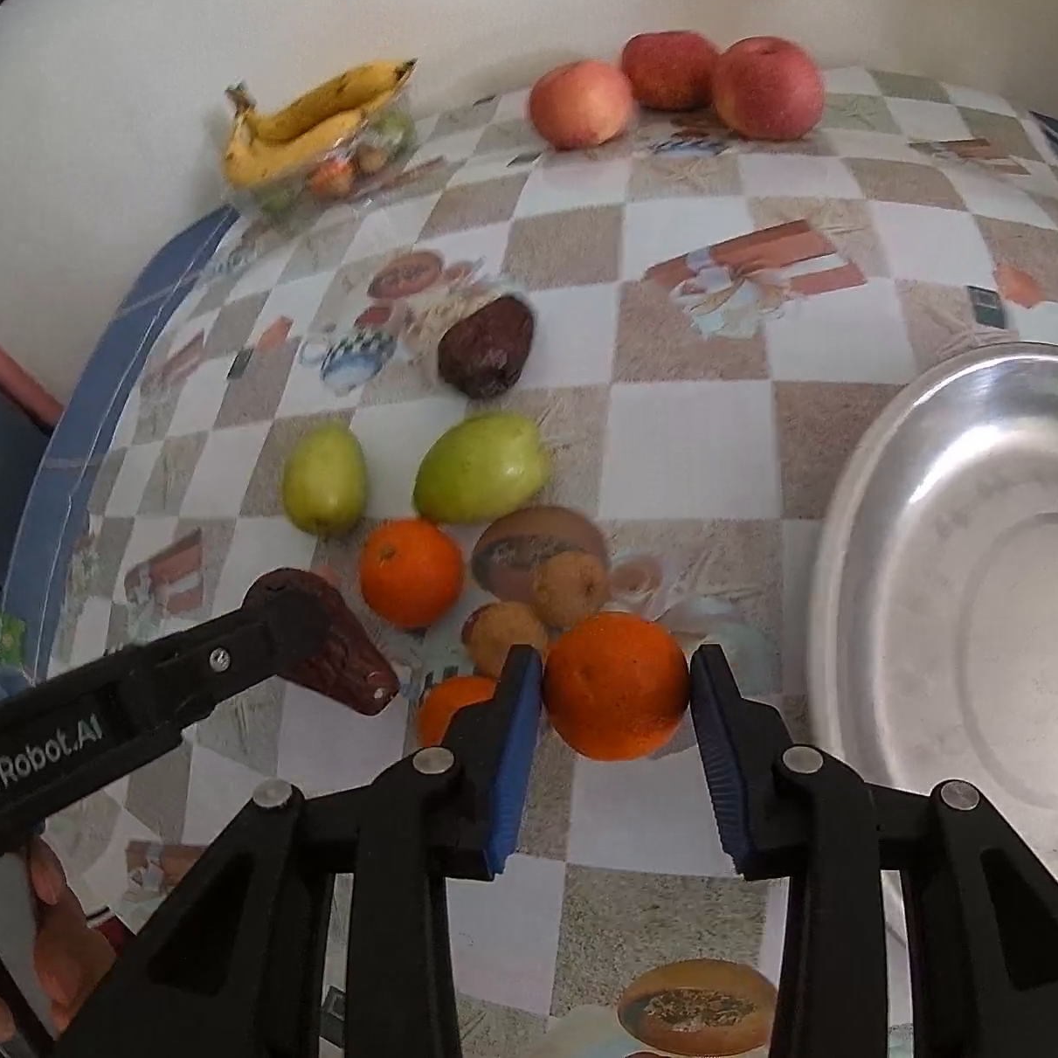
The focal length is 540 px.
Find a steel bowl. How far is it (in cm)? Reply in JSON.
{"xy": [1041, 618], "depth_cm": 14.4}
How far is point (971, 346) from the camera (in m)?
0.188
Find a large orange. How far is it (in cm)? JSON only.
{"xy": [614, 673], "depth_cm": 11.4}
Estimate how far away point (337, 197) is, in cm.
34.4
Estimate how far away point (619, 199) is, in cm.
25.5
